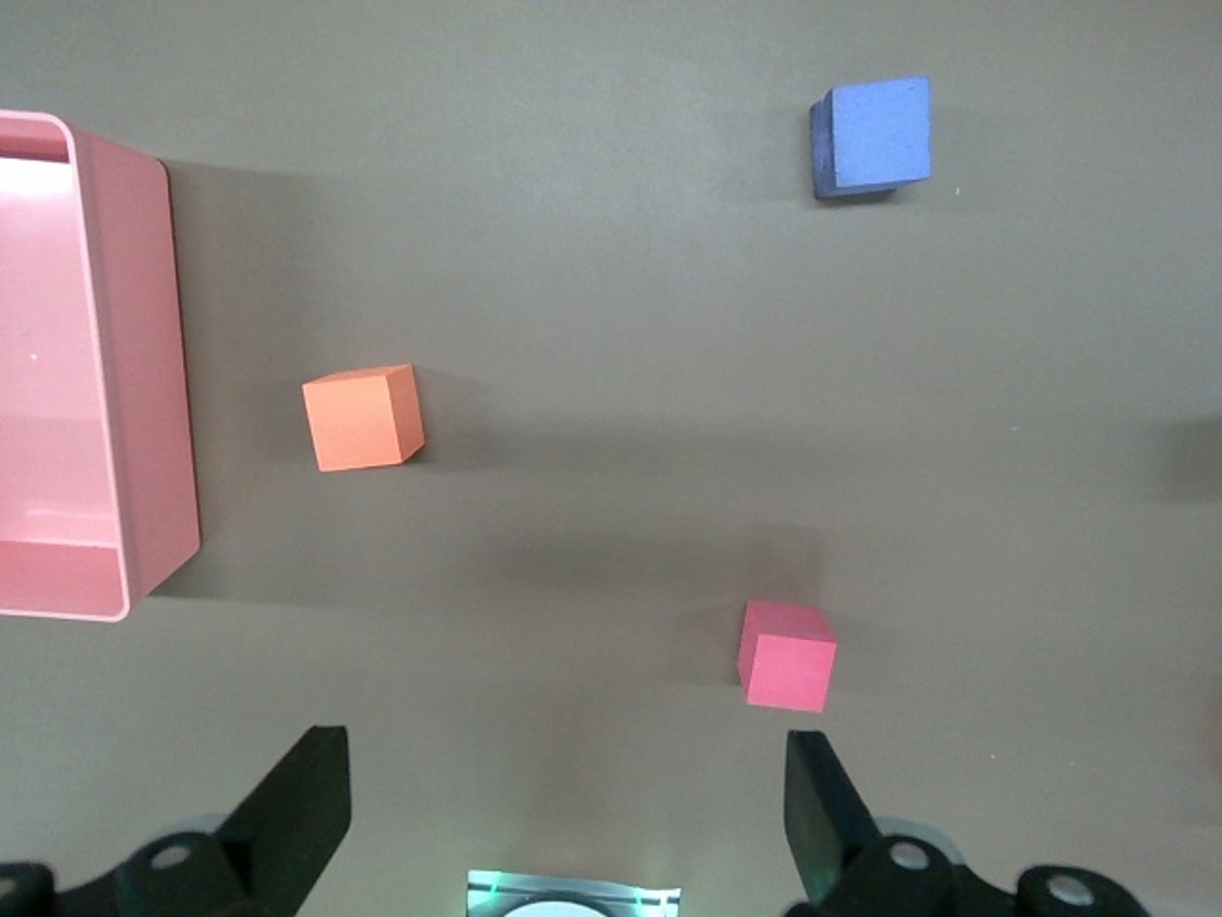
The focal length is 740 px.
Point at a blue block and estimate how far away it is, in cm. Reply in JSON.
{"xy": [867, 125], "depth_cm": 44.8}
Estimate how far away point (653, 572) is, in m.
0.59
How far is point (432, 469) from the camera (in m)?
0.57
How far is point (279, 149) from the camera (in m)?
0.52
